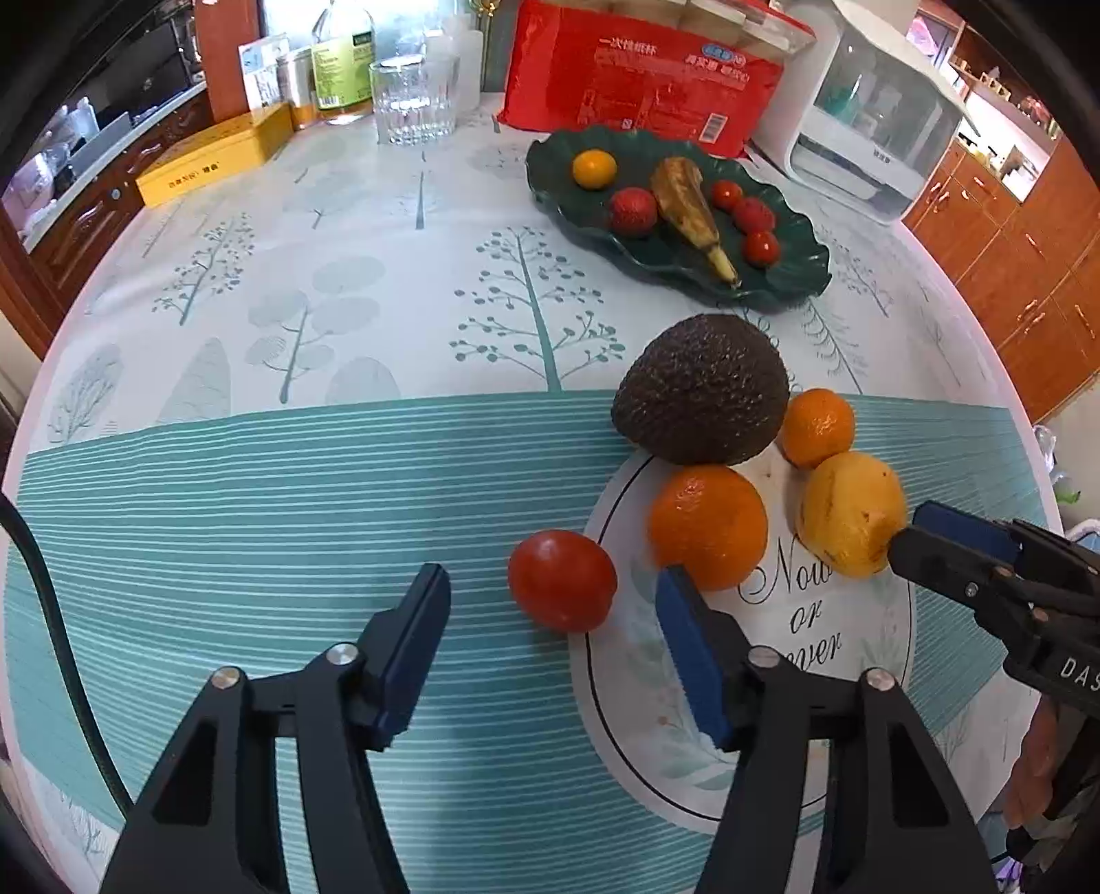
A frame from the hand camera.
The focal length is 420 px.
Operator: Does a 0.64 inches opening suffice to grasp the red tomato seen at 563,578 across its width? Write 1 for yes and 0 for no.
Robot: 0
